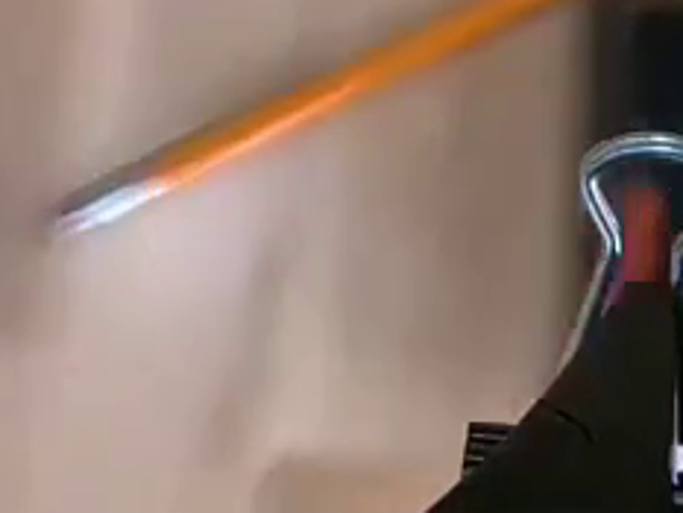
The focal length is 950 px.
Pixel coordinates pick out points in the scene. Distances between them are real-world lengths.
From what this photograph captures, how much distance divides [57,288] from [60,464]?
37 millimetres

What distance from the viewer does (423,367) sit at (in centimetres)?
20.6

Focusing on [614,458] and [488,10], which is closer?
[614,458]

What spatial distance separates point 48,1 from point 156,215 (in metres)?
0.043

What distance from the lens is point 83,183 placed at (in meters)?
0.193

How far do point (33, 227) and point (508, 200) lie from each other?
0.089 m

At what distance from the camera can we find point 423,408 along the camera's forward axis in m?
0.209

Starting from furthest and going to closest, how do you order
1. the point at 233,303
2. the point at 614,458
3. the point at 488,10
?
1. the point at 233,303
2. the point at 488,10
3. the point at 614,458

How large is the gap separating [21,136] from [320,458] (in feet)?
0.284

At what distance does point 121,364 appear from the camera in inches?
8.12

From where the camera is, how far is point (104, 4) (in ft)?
0.597

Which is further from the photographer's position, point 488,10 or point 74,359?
point 74,359

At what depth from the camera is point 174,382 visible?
0.681ft

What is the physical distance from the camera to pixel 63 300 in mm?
202

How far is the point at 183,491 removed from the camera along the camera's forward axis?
0.709ft

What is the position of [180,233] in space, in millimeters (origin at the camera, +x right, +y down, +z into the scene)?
(-29, -5, 196)

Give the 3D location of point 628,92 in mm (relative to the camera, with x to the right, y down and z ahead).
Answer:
(56, -32, 180)

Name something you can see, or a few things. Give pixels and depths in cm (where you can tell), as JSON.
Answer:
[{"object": "orange pencil", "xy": [476, 19], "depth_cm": 17.8}, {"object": "small binder clip", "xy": [661, 200]}]
